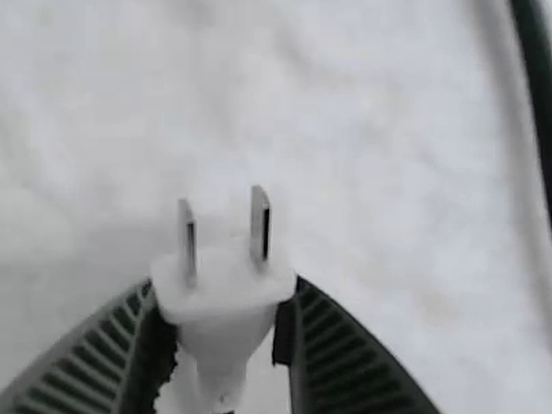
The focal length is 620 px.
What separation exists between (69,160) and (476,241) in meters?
0.088

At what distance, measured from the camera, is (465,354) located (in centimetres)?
15.1

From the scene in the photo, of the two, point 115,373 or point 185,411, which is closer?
point 115,373

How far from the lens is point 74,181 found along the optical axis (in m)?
0.125

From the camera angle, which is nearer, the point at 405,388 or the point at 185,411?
the point at 405,388

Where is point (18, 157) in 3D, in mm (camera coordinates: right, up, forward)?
(-52, 10, 121)

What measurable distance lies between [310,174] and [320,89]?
0.018 metres

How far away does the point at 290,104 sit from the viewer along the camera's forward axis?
12.0 cm

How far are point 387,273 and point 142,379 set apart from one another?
0.063 m

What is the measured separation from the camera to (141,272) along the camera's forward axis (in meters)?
0.135

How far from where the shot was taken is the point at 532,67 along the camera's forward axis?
120 millimetres

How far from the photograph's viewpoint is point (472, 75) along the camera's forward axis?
120mm

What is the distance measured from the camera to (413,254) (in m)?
0.138

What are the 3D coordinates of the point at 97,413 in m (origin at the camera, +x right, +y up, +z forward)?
(-0.026, -0.030, 0.090)

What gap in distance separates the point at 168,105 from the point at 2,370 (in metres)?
0.080

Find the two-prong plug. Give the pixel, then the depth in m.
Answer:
(220, 269), 0.114 m

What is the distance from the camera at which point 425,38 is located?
11.6cm
